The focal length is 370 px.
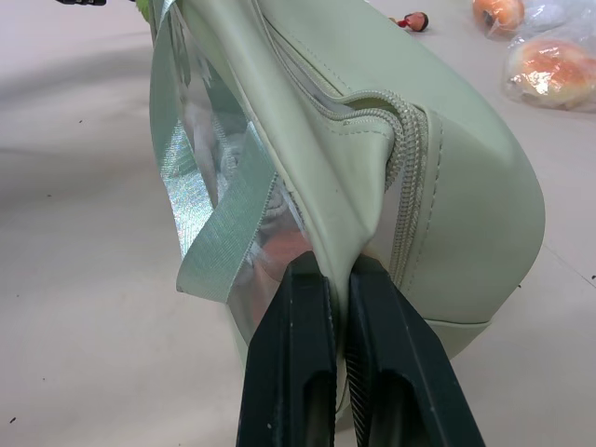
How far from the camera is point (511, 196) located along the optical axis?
0.10 metres

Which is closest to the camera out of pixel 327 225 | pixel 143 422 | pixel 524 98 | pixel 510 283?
pixel 327 225

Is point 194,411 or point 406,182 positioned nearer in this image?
point 406,182

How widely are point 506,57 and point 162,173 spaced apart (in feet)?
1.55

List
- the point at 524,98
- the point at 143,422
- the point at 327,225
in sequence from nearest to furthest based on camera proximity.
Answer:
the point at 327,225 → the point at 143,422 → the point at 524,98

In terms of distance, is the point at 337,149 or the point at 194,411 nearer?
the point at 337,149

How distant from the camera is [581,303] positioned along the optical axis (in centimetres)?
22.7

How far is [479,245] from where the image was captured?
0.11 meters

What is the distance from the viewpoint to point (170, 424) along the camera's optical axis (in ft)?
0.60

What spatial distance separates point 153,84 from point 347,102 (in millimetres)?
140

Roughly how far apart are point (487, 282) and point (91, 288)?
0.22m

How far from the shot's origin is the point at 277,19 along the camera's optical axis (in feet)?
0.41

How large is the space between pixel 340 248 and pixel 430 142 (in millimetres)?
35

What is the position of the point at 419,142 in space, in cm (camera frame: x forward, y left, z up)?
(8.9, -3.0, 1.9)

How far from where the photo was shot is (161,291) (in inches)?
9.04

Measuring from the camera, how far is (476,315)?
0.12 m

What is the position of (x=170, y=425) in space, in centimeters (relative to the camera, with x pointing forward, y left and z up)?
(18.1, 6.0, -9.9)

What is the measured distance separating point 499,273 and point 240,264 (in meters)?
0.08

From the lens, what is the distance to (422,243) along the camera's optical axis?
10.3 cm

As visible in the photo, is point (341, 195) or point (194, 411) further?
point (194, 411)

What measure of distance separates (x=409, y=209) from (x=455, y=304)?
0.04m

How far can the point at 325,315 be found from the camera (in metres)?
0.07

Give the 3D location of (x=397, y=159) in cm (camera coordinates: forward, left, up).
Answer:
(9.0, -2.5, 1.6)
